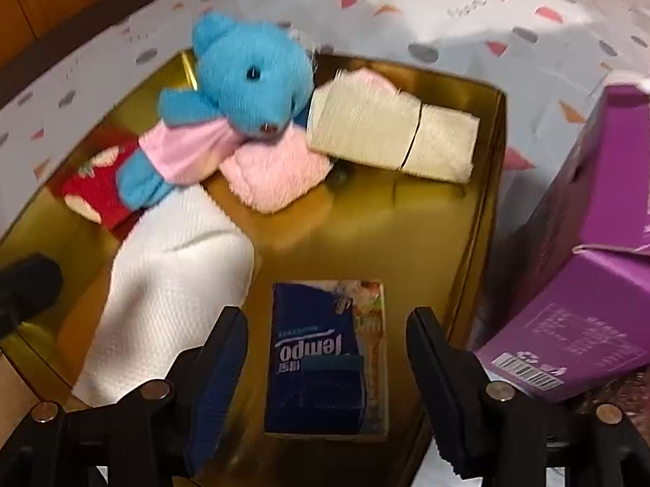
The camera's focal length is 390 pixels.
Pulling the white cloth near (185, 261) toward the side edge of the photo it's farthest from: right or left?
[1] right
[2] left
[1]
If the photo were flipped vertically, which side would the white cloth near (185, 261) be on, right or left?
[1] right
[2] left
[2]
If paint floods the photo upward from the bottom, does the tissue packet near (326, 359) stay clear of it longer than the blue teddy bear?
[1] yes
[2] no
[2]
